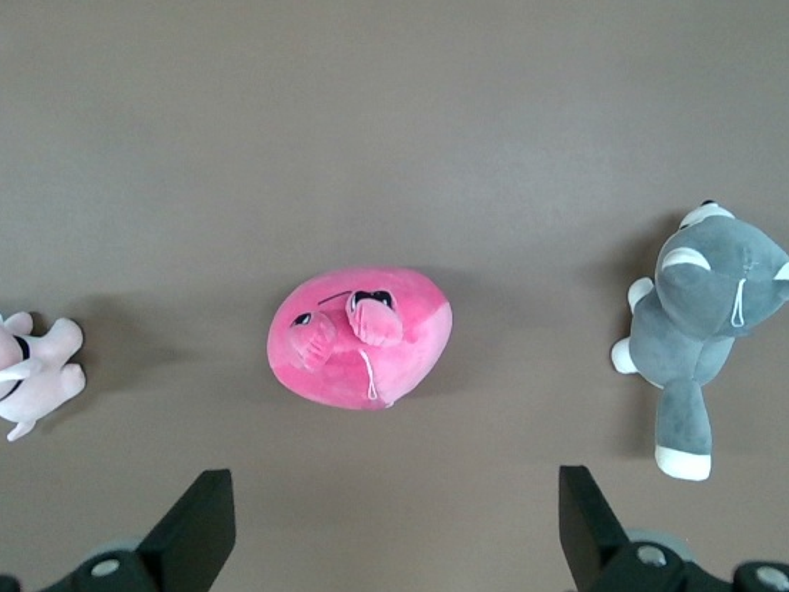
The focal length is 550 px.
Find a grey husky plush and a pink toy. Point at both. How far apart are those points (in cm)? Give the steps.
Grey husky plush: at (725, 277), depth ≈ 48.6 cm
Pink toy: at (358, 337), depth ≈ 47.7 cm
Difference in the image plane ≈ 32.7 cm
Depth difference = 48.6 - 47.7 = 0.9 cm
Total distance = √(difference in the image plane² + depth difference²) = √(32.7² + 0.9²) = 32.7 cm
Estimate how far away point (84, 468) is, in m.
0.672
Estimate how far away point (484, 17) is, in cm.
62.0
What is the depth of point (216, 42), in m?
0.630
